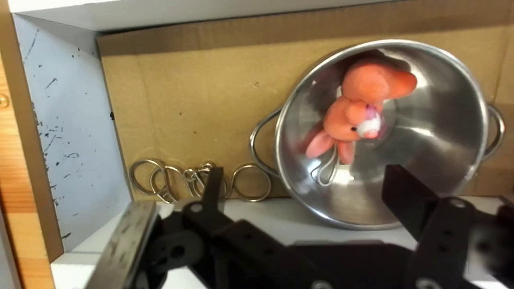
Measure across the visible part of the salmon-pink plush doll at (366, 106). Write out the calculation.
Physical size ≈ 7.4 cm
Opposite edges: (339, 159), (389, 63)
Size in pixels = sqrt((389 - 339)^2 + (159 - 63)^2) = 108 px
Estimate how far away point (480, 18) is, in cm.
19.5
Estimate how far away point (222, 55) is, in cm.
22.6
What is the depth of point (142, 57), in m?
0.23
